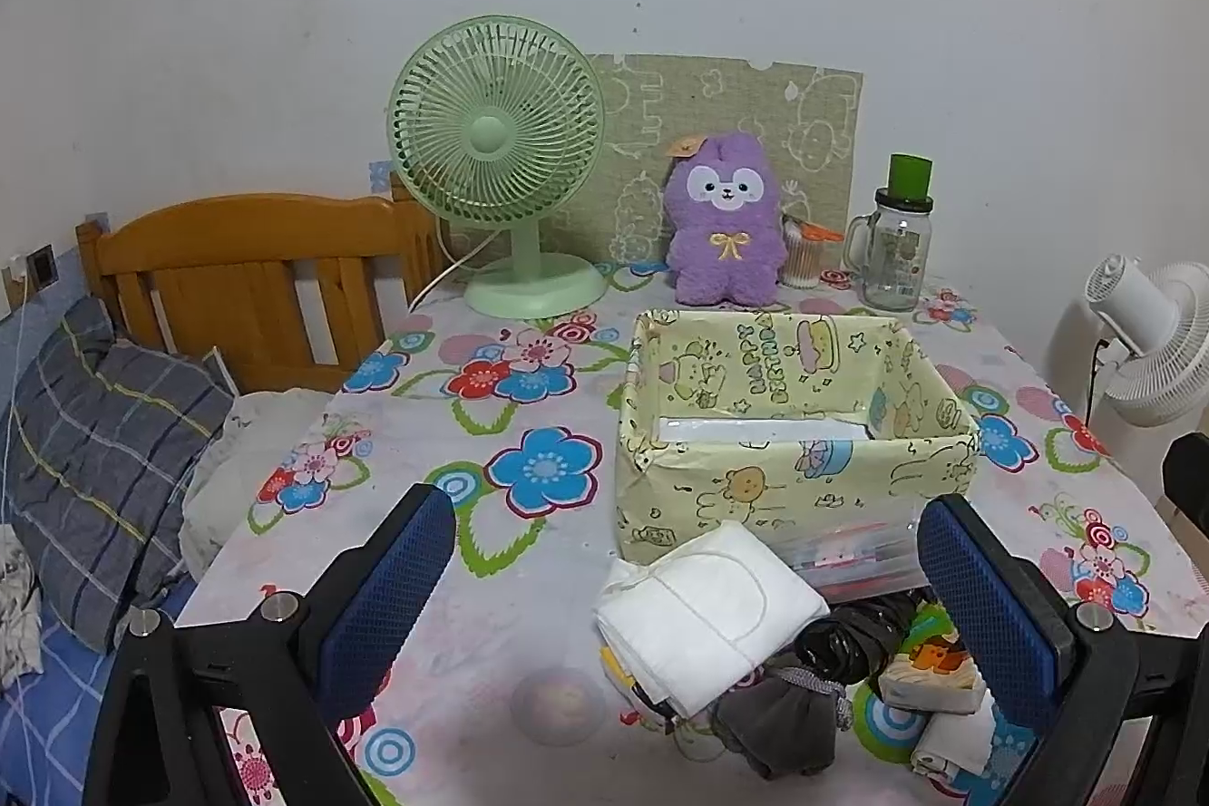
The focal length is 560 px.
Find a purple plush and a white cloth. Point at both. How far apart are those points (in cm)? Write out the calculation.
Purple plush: pixel (720, 193), depth ≈ 63.8 cm
White cloth: pixel (689, 623), depth ≈ 21.5 cm
Offset in the image plane ≈ 28.6 cm
Depth offset = 63.8 - 21.5 = 42.3 cm
Distance = √(offset in the image plane² + depth offset²) = √(28.6² + 42.3²) = 51.1 cm
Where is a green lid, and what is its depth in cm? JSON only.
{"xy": [906, 169], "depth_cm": 59.2}
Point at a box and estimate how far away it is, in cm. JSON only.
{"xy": [861, 369], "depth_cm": 40.9}
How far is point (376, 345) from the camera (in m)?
0.776
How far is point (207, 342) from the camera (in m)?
0.756
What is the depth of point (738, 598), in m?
0.225
